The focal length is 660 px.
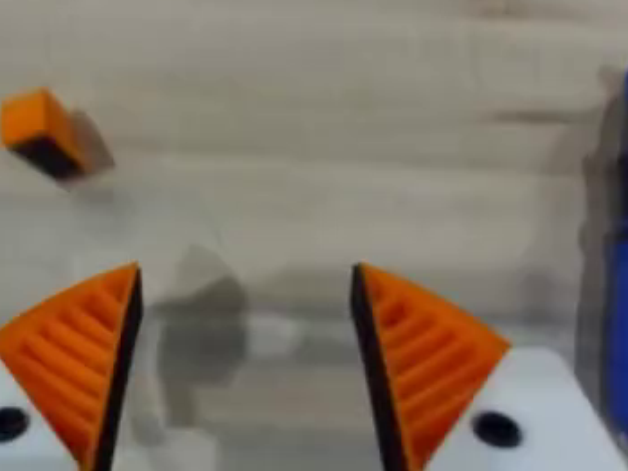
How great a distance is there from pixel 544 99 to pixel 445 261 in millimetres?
107

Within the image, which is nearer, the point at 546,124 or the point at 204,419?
the point at 204,419

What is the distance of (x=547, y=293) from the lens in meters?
0.374

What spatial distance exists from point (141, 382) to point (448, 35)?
10.07 inches

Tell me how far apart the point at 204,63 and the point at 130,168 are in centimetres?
7.1

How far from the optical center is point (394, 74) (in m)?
0.375

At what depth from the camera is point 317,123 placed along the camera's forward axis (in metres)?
0.366

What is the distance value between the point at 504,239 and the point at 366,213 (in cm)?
7.7

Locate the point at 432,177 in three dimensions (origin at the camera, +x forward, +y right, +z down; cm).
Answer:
(37.2, 6.4, -3.2)

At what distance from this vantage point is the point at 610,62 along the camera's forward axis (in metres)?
0.392

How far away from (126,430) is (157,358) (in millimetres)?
41

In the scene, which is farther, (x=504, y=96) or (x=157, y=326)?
(x=504, y=96)

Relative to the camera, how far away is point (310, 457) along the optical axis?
34.9 cm

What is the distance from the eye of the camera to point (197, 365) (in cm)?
34.5

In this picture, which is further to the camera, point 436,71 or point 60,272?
point 436,71

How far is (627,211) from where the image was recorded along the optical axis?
1.183 ft

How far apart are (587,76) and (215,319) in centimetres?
24.8

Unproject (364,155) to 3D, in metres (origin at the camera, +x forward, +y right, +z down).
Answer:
(0.368, 0.027, -0.044)

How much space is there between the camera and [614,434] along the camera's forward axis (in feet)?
1.218

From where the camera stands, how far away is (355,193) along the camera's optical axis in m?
0.365

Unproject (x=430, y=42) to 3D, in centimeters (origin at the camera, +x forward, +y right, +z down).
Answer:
(37.9, 6.4, -10.8)
